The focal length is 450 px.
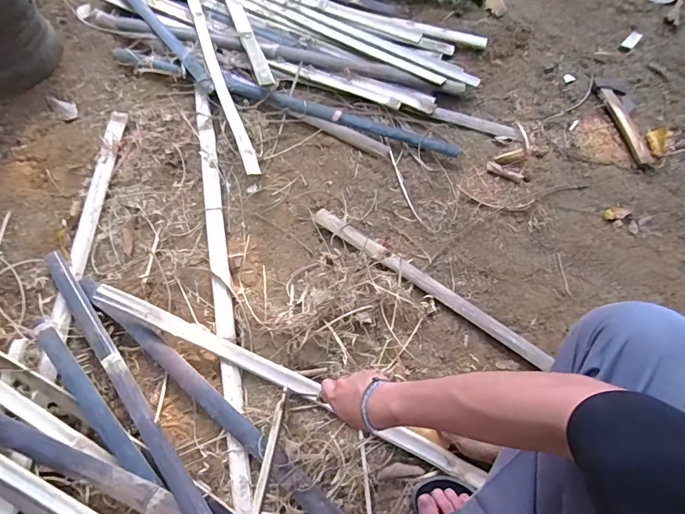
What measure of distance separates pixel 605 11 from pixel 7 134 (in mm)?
1559

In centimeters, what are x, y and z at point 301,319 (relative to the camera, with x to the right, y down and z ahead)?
(-7.1, 11.3, 78.0)

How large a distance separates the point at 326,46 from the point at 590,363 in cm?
99.0

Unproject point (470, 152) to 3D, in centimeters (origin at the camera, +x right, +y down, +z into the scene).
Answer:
(28.7, -22.9, 102.3)

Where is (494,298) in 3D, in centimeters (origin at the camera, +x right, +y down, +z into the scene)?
(28.6, 8.1, 83.6)

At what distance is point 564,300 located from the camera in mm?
840

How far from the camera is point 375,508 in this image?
0.666m

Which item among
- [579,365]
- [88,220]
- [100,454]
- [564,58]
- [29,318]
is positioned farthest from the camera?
[564,58]

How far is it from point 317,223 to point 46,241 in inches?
22.11

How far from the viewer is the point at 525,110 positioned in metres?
1.090

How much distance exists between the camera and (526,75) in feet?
3.772

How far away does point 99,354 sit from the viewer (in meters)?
0.781

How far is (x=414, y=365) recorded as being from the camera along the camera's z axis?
77.6 centimetres

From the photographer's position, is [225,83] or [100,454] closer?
[100,454]

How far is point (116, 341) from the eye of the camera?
2.708ft

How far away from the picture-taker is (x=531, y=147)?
103.0cm

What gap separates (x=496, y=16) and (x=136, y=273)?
113.1cm

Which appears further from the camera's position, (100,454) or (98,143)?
(98,143)

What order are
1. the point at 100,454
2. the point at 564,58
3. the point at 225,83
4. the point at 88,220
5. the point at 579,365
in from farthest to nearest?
the point at 564,58, the point at 225,83, the point at 88,220, the point at 100,454, the point at 579,365

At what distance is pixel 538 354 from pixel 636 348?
367 mm

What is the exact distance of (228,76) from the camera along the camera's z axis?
1120 millimetres

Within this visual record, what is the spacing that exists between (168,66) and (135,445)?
87.3 cm

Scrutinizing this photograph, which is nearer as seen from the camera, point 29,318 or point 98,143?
point 29,318
